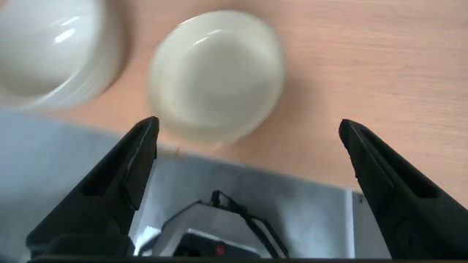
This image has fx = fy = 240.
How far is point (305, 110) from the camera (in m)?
0.225
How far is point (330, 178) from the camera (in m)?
0.203
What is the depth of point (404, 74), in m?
0.216
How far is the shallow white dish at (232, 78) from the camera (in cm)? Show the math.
Physical span ≈ 14.3 cm
Endpoints: (150, 67), (282, 86)
Span in the image = √((282 - 150)² + (86 - 67)²) = 133 px
Depth = focal length × physical span / span in the image = 240 × 14.3 / 133 = 25.8 cm
